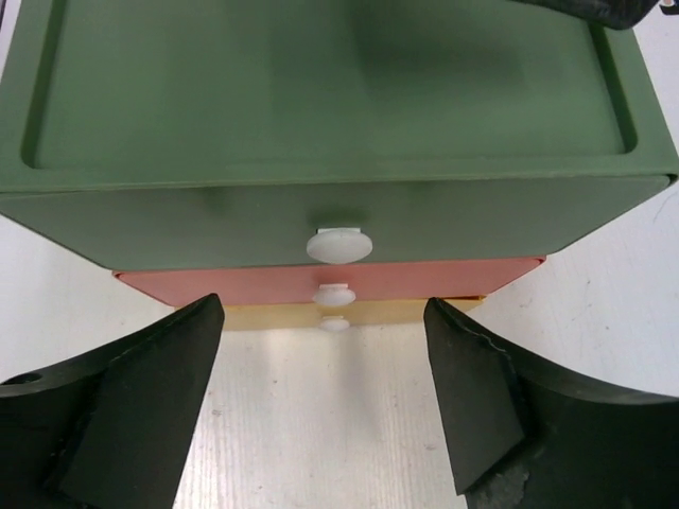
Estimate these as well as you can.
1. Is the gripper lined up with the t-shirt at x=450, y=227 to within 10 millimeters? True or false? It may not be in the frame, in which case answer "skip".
skip
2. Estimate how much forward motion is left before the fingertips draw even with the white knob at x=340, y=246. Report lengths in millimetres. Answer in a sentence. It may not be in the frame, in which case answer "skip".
Ignoring sideways offset, the white knob at x=340, y=246 is ahead of the fingertips along the tool axis by 9 millimeters.
